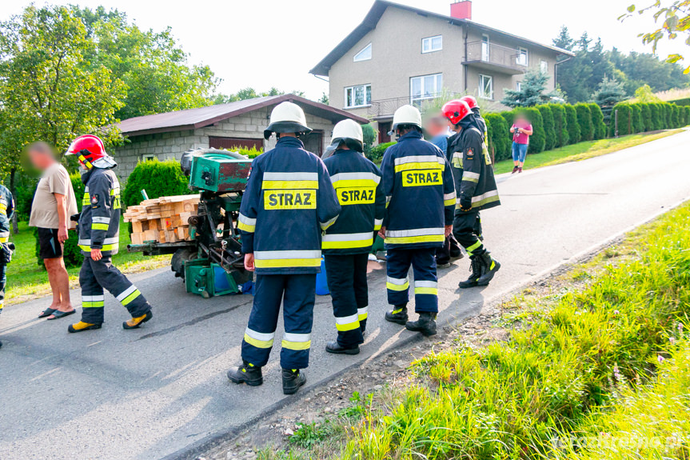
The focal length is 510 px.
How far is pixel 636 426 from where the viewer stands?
2979 mm

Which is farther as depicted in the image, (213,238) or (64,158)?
(64,158)

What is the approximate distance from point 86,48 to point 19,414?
1522 centimetres

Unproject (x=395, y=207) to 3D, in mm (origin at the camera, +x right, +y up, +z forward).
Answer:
(485, 216, 4938)

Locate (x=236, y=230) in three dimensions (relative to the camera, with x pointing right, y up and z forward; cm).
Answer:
(-139, -1, 655)

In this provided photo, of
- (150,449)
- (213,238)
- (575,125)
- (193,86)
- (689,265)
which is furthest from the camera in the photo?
(193,86)

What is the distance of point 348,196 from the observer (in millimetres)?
4473

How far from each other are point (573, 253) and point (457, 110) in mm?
2784

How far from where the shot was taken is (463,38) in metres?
31.1

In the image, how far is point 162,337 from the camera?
512 cm

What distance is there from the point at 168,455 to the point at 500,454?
6.40ft

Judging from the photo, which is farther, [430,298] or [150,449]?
[430,298]

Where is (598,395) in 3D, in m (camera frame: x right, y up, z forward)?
(1.87, -1.22, 3.79)

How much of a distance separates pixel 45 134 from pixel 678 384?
16150 millimetres

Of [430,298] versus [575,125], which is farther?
[575,125]

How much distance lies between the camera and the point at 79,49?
15.7 m

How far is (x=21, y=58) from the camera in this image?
1443cm

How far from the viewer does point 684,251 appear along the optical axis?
17.9ft

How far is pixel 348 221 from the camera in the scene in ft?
14.6

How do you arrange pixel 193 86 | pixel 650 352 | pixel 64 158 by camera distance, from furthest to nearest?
pixel 193 86 > pixel 64 158 > pixel 650 352

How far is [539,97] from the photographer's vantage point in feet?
88.1

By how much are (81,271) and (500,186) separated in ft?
38.3

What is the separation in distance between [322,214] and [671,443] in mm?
2580
